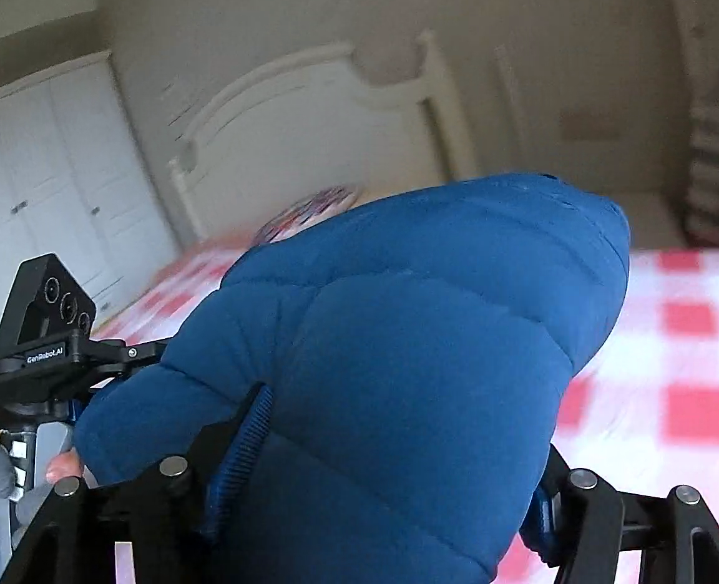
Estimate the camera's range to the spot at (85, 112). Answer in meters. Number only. 1.70
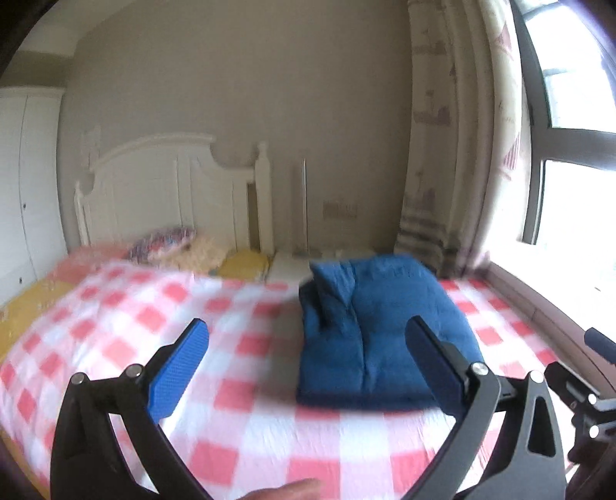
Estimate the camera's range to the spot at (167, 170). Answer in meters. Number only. 1.11
